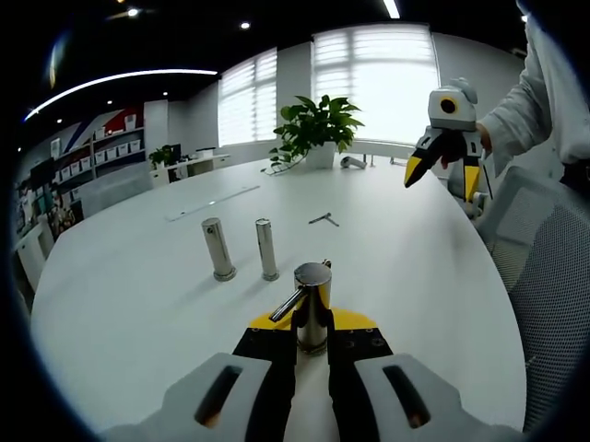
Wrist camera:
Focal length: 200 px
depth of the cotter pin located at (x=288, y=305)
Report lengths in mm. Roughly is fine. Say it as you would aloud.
eighty-four millimetres
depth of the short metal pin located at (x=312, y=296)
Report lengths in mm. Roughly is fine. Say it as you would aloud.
ninety-two millimetres
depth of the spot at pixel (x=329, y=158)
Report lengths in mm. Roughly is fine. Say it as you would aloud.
eight hundred forty millimetres
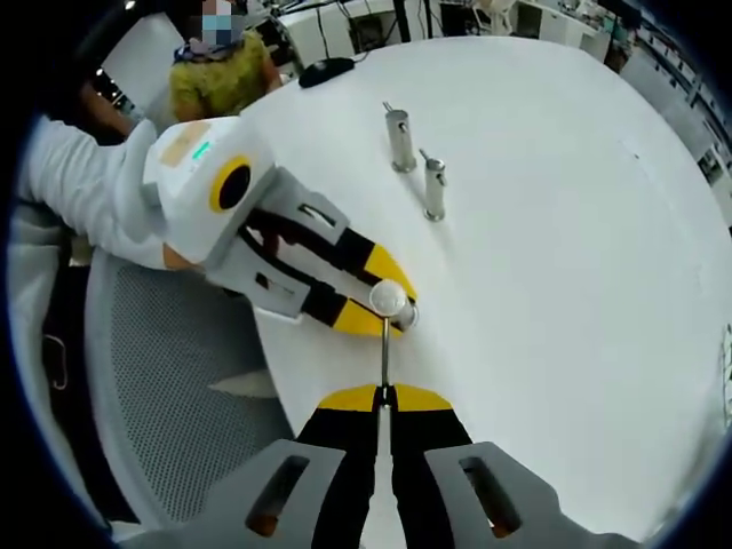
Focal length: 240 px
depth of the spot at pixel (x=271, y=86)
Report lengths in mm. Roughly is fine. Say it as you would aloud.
six hundred fifty-six millimetres
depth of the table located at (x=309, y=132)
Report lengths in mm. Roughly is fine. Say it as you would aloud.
two hundred seventy-three millimetres
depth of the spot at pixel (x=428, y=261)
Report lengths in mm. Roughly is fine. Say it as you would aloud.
one hundred ninety millimetres
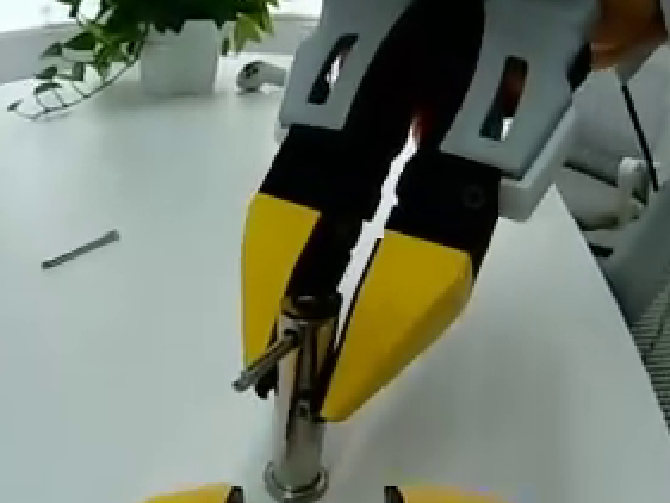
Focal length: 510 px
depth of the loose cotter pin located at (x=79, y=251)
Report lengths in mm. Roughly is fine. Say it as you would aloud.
two hundred fifty millimetres
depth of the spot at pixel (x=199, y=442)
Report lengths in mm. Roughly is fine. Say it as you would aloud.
one hundred forty-six millimetres
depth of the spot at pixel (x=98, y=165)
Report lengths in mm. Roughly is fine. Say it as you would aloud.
four hundred two millimetres
